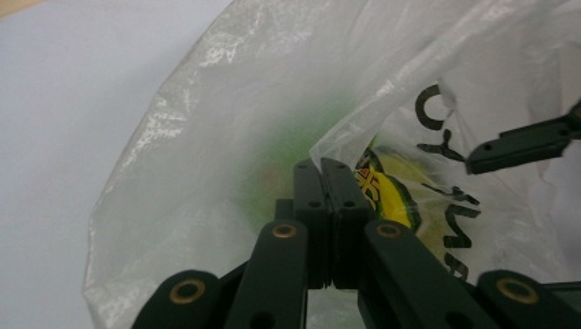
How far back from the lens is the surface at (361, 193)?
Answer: About 8.4 cm.
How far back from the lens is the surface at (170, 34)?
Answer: About 23.5 cm.
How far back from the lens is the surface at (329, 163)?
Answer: About 10.5 cm.
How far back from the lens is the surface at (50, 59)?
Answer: About 21.0 cm.
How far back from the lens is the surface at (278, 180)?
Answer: About 17.7 cm.
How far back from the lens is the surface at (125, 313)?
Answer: About 14.9 cm.
